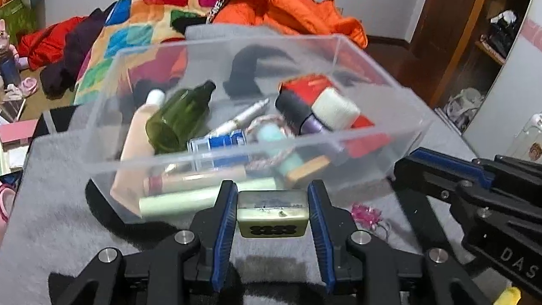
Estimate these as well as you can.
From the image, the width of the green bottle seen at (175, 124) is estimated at 3.9 centimetres.
